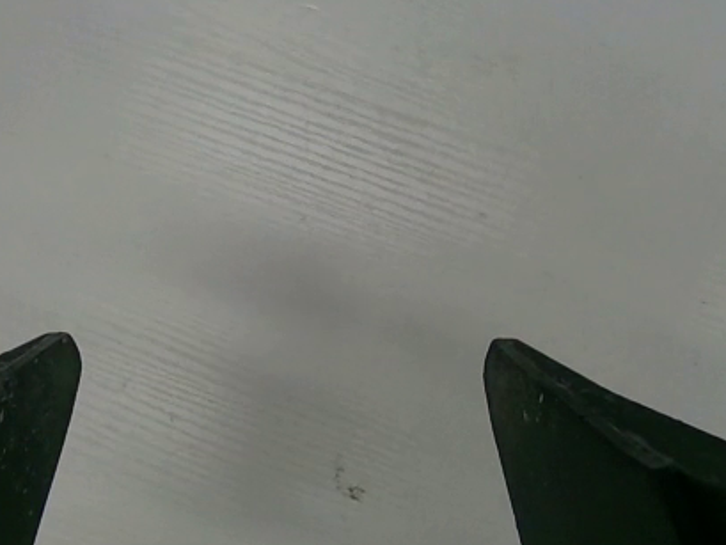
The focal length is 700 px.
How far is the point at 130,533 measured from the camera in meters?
0.290

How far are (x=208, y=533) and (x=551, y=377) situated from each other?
0.724ft

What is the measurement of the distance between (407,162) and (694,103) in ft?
0.399

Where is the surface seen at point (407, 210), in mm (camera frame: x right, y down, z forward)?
(18, -26, 289)

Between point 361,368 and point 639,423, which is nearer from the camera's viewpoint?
point 639,423

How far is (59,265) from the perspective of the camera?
0.914 feet

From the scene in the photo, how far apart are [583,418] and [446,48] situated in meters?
0.215

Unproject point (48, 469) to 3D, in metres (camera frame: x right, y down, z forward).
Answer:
(-0.061, 0.038, 0.130)

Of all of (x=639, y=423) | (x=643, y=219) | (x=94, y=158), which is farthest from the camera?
(x=643, y=219)

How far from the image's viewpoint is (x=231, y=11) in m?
0.277

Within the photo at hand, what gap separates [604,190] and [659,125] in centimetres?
3.5

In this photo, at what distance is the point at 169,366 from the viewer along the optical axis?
286 mm

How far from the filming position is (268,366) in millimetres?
289

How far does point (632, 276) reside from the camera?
11.79 inches

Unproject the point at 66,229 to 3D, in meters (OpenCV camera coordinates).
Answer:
(-0.123, -0.018, 0.278)

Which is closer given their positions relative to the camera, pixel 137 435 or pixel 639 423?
pixel 639 423

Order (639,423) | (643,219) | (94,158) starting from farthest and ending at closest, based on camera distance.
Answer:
(643,219) > (94,158) > (639,423)

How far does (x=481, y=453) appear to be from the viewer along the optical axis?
300 millimetres

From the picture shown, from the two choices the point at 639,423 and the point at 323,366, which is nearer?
the point at 639,423

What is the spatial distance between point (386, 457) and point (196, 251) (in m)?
0.118

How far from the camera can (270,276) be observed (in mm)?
286

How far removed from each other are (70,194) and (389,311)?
0.462ft

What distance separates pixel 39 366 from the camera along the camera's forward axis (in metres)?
0.125
